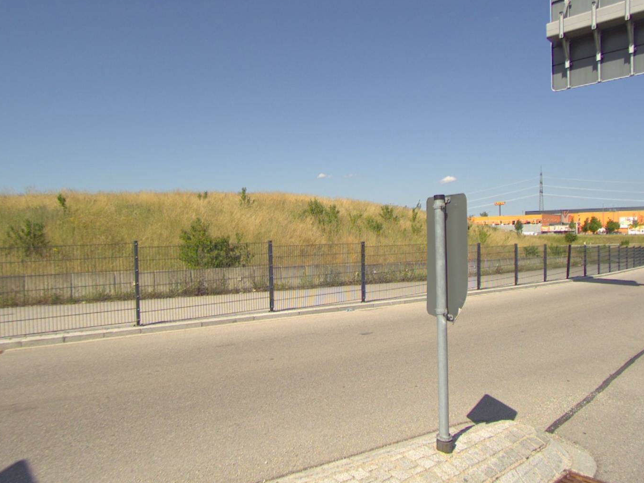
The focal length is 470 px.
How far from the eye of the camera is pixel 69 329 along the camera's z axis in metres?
7.43

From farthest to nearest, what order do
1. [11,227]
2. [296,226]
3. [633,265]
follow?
[633,265]
[296,226]
[11,227]

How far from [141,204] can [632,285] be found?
21512 millimetres

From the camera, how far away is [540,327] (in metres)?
8.26

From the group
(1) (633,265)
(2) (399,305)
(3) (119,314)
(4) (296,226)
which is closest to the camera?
(3) (119,314)

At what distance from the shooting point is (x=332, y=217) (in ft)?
84.9

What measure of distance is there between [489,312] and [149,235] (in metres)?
13.0

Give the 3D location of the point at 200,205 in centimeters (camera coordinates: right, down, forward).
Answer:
(-636, -183, 2430)

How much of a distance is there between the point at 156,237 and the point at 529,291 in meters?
12.9

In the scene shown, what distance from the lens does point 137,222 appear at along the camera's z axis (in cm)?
2040

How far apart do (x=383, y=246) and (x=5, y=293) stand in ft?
62.1

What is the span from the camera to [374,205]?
38.6 m

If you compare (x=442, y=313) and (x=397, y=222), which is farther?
(x=397, y=222)

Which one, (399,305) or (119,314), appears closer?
(119,314)

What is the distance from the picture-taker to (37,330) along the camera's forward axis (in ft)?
24.2

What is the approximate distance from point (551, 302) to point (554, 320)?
8.77ft

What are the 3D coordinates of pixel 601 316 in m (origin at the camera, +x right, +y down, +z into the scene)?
(5.58, 1.44, 9.70)

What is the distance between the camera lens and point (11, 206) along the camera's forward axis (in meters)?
19.2

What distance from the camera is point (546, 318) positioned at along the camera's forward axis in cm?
928

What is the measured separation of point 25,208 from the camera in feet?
58.0

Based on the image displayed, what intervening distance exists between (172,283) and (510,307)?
8.42 m

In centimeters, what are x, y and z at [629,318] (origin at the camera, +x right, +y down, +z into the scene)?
(602, 146, 955)

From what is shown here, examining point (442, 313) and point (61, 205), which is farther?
point (61, 205)
